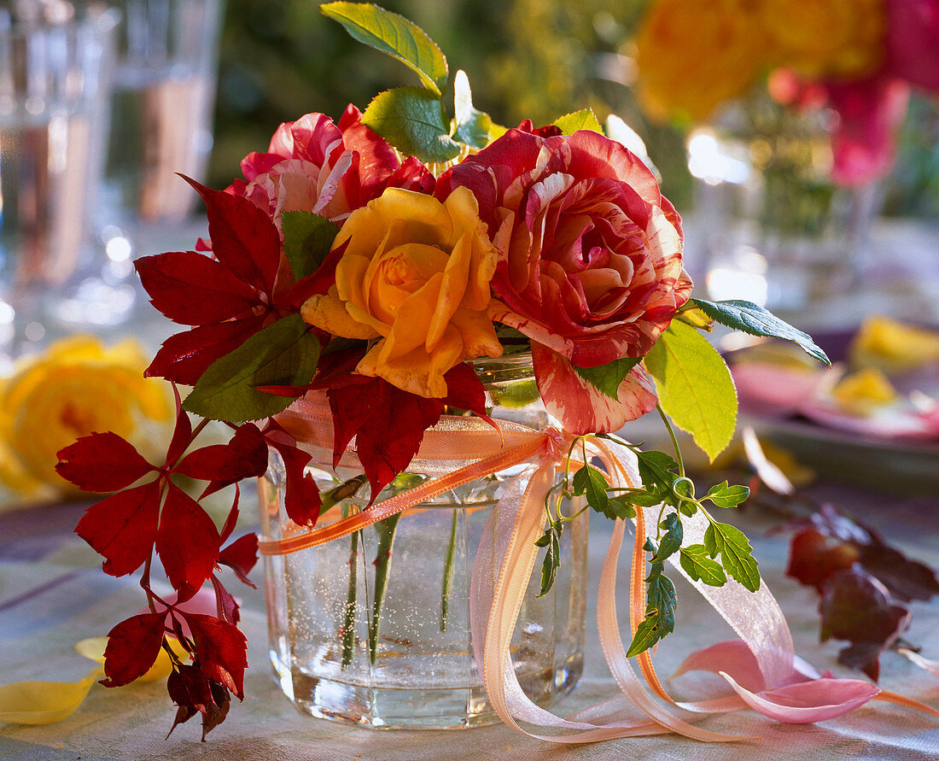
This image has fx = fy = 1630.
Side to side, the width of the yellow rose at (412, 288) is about 5.5 cm.
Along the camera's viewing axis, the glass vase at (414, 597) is 50.6 cm out.
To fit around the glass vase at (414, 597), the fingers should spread 10.7 cm.
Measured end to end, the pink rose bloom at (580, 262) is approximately 8.5 cm.
